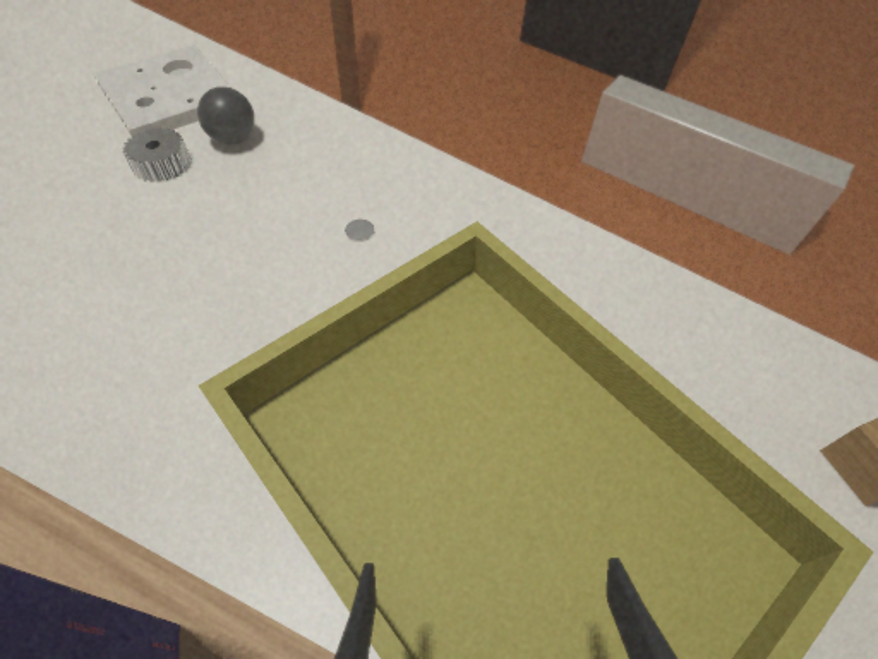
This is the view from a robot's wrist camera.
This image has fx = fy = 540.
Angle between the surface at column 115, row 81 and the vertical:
90 degrees
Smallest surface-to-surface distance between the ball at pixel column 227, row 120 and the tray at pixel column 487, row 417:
0.18m
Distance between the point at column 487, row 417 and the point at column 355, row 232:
0.15m
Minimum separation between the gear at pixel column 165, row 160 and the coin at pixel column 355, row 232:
0.13m
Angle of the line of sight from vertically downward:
35 degrees
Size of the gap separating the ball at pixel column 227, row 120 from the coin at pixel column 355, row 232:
0.11m
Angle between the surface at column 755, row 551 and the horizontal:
0 degrees
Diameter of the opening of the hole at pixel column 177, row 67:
0.02m
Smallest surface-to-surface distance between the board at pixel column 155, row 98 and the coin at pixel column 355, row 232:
0.16m
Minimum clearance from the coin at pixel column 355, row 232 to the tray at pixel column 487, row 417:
0.06m
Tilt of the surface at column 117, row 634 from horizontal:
90 degrees
